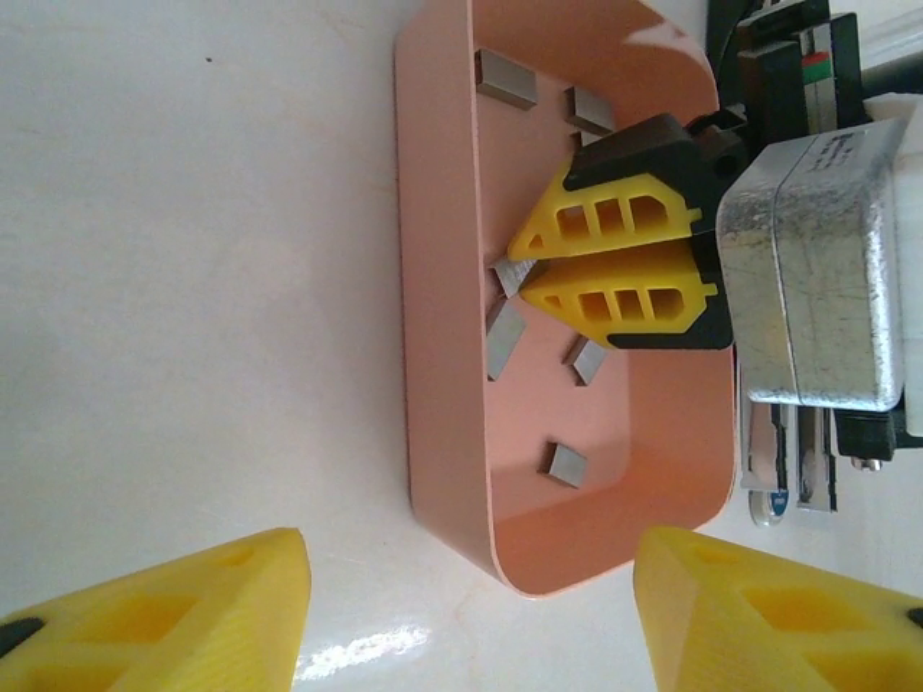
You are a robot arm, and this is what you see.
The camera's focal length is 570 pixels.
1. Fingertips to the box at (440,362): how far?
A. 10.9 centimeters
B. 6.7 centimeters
B
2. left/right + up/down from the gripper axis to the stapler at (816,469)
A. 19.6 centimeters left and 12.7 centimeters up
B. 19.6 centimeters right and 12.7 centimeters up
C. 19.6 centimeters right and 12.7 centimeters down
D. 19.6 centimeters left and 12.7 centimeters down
C
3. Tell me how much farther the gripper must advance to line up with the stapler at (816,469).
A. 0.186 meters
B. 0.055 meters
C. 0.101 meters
A
